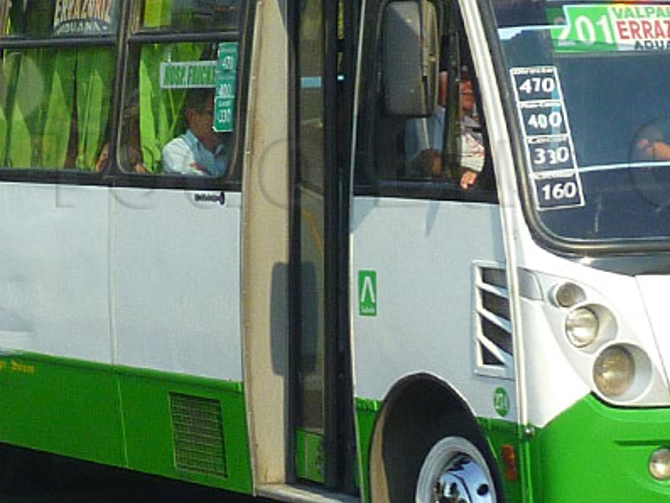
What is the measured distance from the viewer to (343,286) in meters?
8.64

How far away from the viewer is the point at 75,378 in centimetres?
1013

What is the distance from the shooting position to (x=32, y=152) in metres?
10.5

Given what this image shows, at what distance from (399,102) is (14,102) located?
10.7 feet

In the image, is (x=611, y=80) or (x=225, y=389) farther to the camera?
(x=225, y=389)

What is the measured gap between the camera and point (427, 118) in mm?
8045

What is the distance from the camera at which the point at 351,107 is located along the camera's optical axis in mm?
8566

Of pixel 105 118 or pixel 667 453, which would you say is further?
pixel 105 118

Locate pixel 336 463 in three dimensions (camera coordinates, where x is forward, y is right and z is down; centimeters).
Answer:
(880, 1, 78)

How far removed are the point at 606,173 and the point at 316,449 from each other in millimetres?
1905

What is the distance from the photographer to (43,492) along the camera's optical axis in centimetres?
1162

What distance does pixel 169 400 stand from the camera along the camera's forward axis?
31.1ft

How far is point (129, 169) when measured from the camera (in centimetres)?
973

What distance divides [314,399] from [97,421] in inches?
57.0

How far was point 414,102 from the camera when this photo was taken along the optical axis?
25.8 ft

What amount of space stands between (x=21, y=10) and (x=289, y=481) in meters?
2.89

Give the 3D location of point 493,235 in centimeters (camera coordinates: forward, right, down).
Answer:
(762, 51, -5)

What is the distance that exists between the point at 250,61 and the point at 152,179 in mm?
864

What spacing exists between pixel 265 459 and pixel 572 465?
6.21 ft

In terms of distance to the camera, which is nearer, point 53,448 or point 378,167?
point 378,167

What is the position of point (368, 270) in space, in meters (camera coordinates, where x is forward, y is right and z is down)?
(8.33, 0.12, 0.07)
